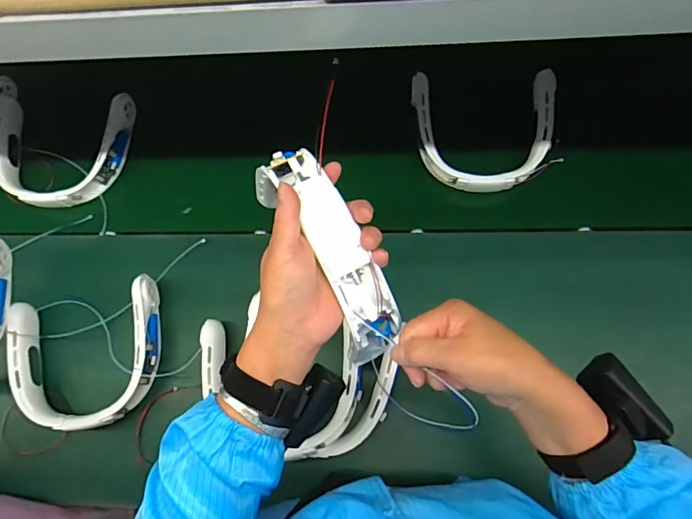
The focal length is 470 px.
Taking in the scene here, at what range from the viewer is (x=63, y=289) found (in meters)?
0.791

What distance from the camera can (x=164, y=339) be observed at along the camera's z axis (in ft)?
2.449

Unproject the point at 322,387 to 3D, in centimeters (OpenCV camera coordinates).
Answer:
(-2.1, 11.4, 42.0)

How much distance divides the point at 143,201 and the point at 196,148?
131 millimetres

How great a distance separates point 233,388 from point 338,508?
4.83 inches

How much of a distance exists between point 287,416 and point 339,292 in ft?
0.353

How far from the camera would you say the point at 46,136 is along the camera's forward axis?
2.857 feet

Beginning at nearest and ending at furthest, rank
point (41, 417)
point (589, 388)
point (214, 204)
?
point (589, 388), point (41, 417), point (214, 204)

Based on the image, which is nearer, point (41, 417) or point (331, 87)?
point (331, 87)

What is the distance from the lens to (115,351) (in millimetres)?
727

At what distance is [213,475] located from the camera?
0.362 m

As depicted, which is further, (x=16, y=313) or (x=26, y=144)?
(x=26, y=144)

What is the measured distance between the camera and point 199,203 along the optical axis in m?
0.820

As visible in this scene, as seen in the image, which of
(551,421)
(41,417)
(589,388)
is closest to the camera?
(551,421)

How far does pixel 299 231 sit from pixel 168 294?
46.2cm

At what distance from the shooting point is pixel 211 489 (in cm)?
36.2

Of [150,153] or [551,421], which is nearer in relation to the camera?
[551,421]

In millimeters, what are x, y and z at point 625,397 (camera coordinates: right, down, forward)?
(215, 106, 364)

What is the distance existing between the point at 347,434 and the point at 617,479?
362 millimetres

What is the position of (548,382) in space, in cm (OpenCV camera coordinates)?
(14.7, 8.9, 34.4)

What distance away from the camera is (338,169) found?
0.420 m

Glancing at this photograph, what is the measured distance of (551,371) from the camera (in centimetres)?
34.9

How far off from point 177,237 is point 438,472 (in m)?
0.563
